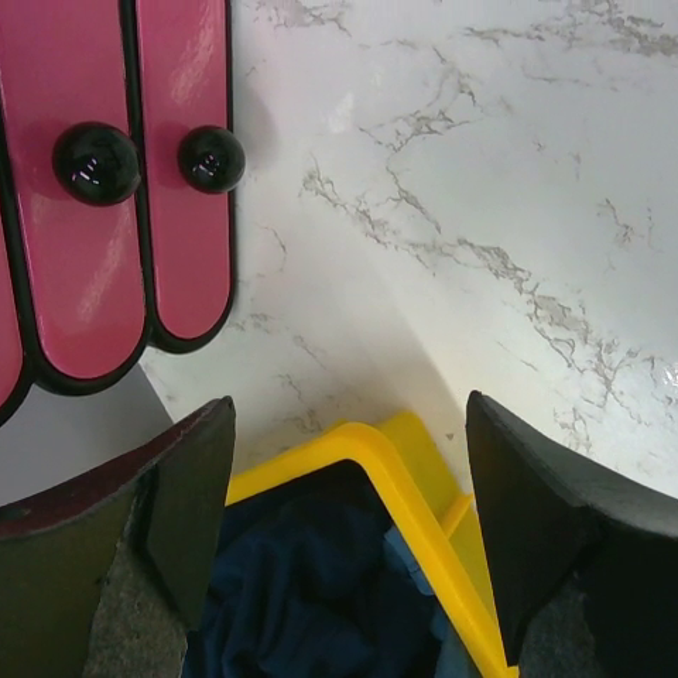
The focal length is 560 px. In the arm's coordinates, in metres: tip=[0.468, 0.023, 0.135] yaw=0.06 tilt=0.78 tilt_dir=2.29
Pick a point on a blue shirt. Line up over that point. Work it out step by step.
Blue shirt: pixel (304, 593)
Where the gripper would land: (490, 317)
Offset right in the image ≈ -0.042 m
Offset up in the image ≈ -0.102 m
Image right, in the arm's axes = (cos(yaw), sin(yaw)) = (cos(0.06), sin(0.06)) = (0.998, 0.060)
Image up, in the arm's axes = (-sin(yaw), cos(yaw)) = (-0.060, 0.998)
Move = offset right × image right + offset up × image up = -0.042 × (0.998, 0.060) + (-0.102) × (-0.060, 0.998) = (-0.036, -0.104) m
Target = tip + move = (0.468, 0.023) + (-0.036, -0.104) = (0.432, -0.081) m
Length of the move = √((-0.036)² + (-0.104)²) = 0.110 m
Lined up before moving (within 0.02 m)? 0.110 ≥ 0.02, so no
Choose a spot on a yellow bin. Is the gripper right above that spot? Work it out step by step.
Yellow bin: pixel (425, 523)
Where the gripper would land: (490, 317)
Offset right in the image ≈ -0.003 m
Offset up in the image ≈ -0.073 m
Image right, in the arm's axes = (cos(yaw), sin(yaw)) = (cos(0.06), sin(0.06)) = (0.998, 0.060)
Image up, in the arm's axes = (-sin(yaw), cos(yaw)) = (-0.060, 0.998)
Move = offset right × image right + offset up × image up = -0.003 × (0.998, 0.060) + (-0.073) × (-0.060, 0.998) = (0.001, -0.073) m
Target = tip + move = (0.468, 0.023) + (0.001, -0.073) = (0.469, -0.050) m
Length of the move = √(0.001² + (-0.073)²) = 0.073 m
Lined up (within 0.02 m)? 0.073 ≥ 0.02, so no
